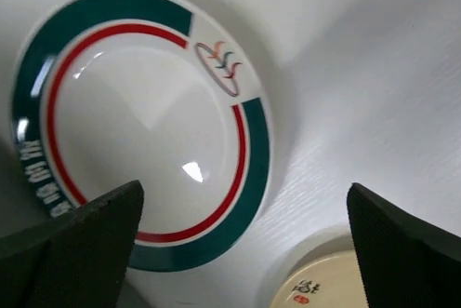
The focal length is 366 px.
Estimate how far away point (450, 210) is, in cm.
22.7
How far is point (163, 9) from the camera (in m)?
0.218
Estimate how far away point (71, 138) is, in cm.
27.7
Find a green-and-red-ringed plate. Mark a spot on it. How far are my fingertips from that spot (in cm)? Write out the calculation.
Where the fingertips would meet: at (243, 190), depth ≈ 14.9 cm
Green-and-red-ringed plate: at (143, 123), depth ≈ 26.1 cm
Ahead = object depth - fingertip depth = 26.1 - 14.9 = 11.2 cm
Right of the fingertips ≈ -7.6 cm
Down from the fingertips ≈ -3.3 cm
Distance = √(ahead² + right² + down²) = √(11.2² + (-7.6)² + (-3.3)²) = 13.9 cm
